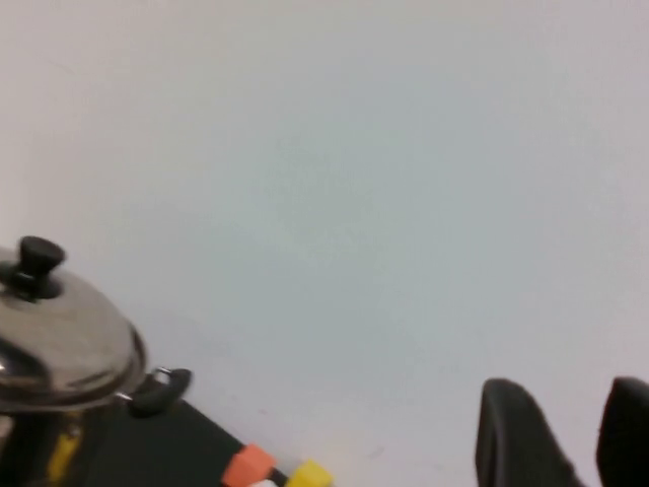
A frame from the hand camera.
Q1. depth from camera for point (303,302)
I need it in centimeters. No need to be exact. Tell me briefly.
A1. Roughly 71 cm from the viewpoint.

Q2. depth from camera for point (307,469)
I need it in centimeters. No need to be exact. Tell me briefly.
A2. Roughly 69 cm from the viewpoint.

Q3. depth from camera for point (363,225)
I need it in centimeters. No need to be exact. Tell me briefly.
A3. Roughly 66 cm from the viewpoint.

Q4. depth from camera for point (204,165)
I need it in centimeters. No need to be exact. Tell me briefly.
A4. Roughly 74 cm from the viewpoint.

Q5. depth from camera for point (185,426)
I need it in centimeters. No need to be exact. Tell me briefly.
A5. Roughly 72 cm from the viewpoint.

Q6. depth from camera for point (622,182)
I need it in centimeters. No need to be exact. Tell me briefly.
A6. Roughly 54 cm from the viewpoint.

